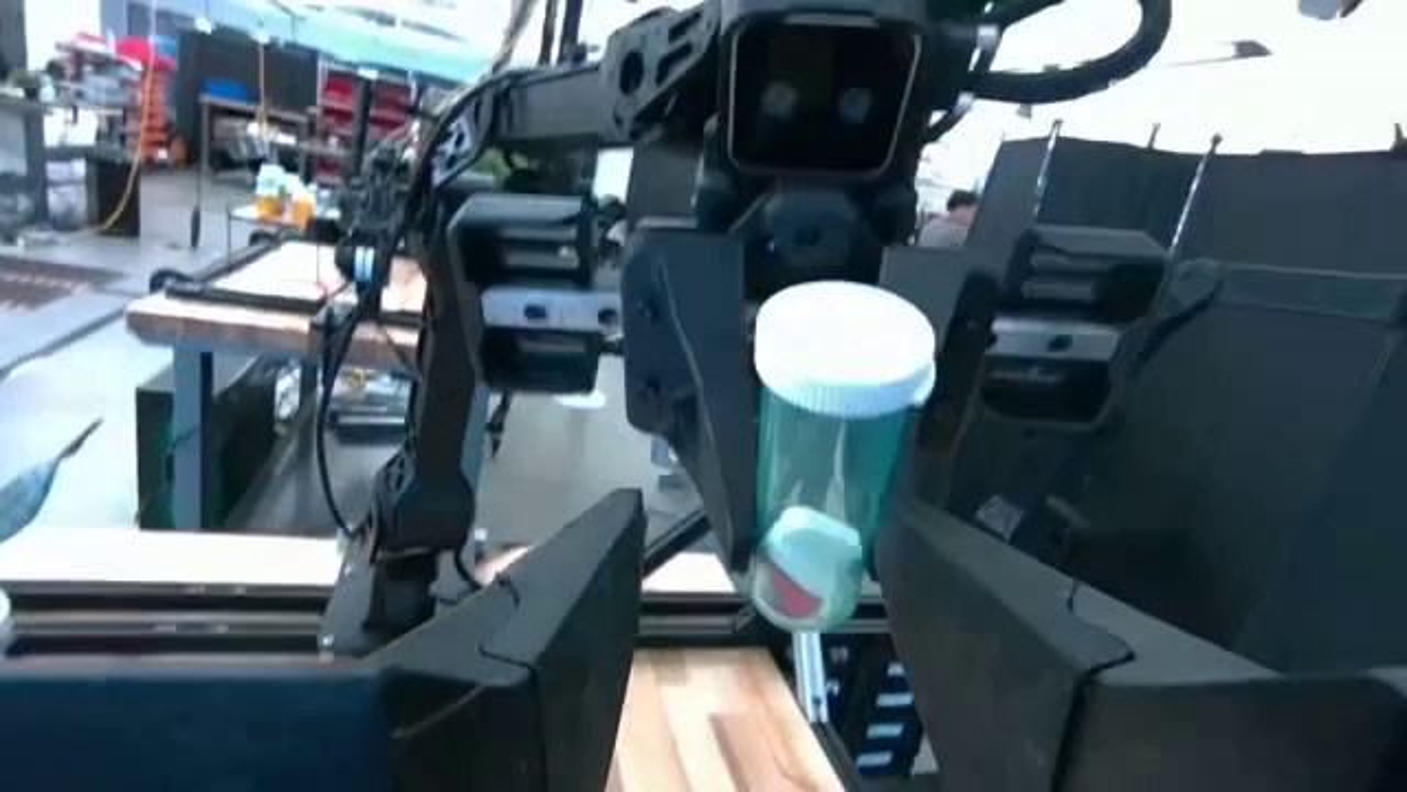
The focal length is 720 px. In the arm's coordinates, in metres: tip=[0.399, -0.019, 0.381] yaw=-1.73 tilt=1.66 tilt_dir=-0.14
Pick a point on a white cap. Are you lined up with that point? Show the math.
White cap: pixel (843, 348)
Spot straight below the gripper: (773, 526)
Error right in the picture ≈ 0.003 m
Error up in the picture ≈ -0.002 m
Picture right, in the arm's axes = (cos(yaw), sin(yaw)) = (cos(-1.73), sin(-1.73)) = (-0.159, -0.987)
Picture up, in the arm's axes = (-sin(yaw), cos(yaw)) = (0.987, -0.159)
Move = error right * picture right + error up * picture up = 0.003 * (-0.159, -0.987) + (-0.002) * (0.987, -0.159) = (-0.002, -0.003) m
Goal = tip + move = (0.399, -0.019) + (-0.002, -0.003) = (0.397, -0.022) m
Distance to move = sqrt((-0.002)^2 + (-0.003)^2) = 0.004 m
Lined up (within 0.02 m)? 0.004 < 0.02, so yes
